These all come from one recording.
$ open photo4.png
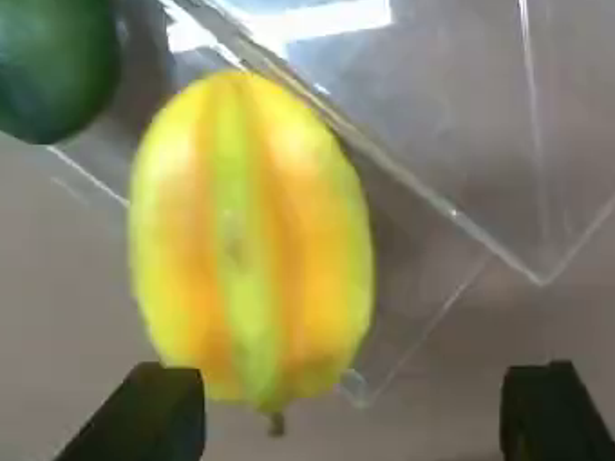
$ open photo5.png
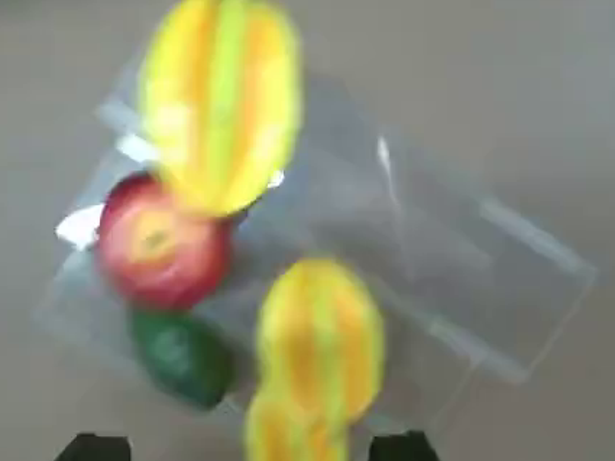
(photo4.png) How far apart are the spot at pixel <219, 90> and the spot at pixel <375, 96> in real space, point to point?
89 millimeters.
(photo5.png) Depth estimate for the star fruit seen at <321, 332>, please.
306 millimeters.
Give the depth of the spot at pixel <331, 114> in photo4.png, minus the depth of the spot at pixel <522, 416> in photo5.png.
-212 millimeters.
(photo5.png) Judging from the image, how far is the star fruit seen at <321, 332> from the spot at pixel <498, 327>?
237 millimeters.
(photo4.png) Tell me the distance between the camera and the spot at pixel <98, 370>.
305 millimeters.
